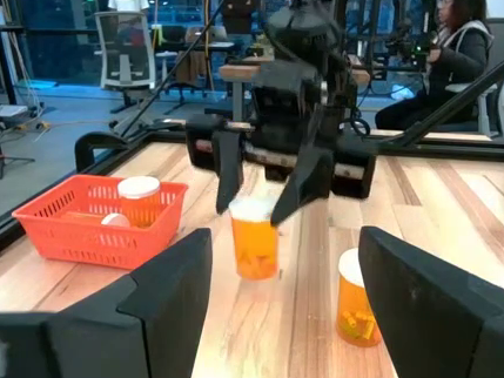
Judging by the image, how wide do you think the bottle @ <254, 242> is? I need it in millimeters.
Maybe 39 mm.
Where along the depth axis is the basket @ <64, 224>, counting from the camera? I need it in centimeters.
The camera is 36.7 cm from the basket @ <64, 224>.
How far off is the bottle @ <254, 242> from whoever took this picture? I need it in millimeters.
331 mm, roughly.
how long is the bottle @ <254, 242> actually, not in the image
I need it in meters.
I make the bottle @ <254, 242> about 0.078 m.
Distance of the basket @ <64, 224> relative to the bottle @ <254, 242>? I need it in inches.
Close to 7.4 in.
